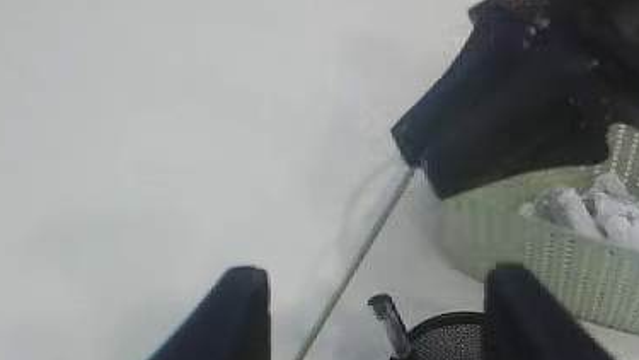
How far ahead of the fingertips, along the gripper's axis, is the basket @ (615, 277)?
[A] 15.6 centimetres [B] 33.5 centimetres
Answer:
B
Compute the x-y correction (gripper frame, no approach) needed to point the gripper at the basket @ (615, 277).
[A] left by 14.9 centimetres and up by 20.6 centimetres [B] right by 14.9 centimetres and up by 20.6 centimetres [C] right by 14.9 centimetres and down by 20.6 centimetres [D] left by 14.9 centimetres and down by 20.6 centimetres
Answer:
C
